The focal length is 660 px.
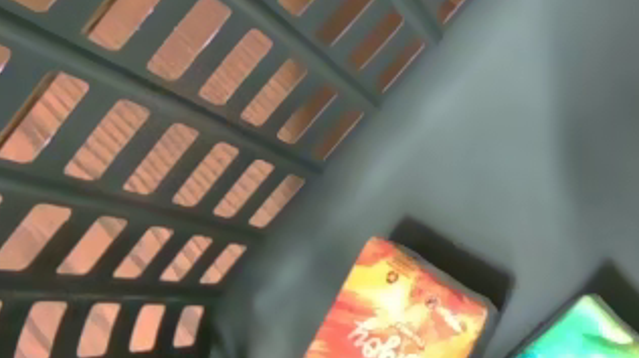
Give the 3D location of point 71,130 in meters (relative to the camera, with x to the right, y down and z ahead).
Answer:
(-0.062, -0.012, 0.175)

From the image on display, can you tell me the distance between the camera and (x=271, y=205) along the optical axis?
264mm

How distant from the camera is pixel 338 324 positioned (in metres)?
0.24

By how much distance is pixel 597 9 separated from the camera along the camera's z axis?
247 millimetres

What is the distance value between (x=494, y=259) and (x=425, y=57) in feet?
0.28

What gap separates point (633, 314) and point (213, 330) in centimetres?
16.8

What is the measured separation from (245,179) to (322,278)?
0.06 metres

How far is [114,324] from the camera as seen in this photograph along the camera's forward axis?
0.24m

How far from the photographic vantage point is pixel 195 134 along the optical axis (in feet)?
0.68

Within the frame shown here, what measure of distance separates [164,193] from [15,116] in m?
0.06

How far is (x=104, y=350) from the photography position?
0.24 metres

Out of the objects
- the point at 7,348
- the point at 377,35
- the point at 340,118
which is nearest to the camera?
the point at 7,348

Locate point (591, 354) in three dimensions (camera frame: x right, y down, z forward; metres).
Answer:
(0.089, 0.058, 0.206)

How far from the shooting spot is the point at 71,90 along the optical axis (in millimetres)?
166

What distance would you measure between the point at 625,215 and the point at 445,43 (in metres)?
0.10

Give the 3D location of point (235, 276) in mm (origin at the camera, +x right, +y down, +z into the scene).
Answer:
(-34, 40, 278)

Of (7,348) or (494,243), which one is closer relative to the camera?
(7,348)

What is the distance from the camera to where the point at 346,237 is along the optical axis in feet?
0.90

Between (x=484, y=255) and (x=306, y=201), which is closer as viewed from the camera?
(x=484, y=255)

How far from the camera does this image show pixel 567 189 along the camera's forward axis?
0.24 m

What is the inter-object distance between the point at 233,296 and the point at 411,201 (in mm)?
85

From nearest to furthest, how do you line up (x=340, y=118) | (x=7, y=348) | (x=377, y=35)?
1. (x=7, y=348)
2. (x=377, y=35)
3. (x=340, y=118)

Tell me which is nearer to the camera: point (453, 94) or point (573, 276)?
point (573, 276)
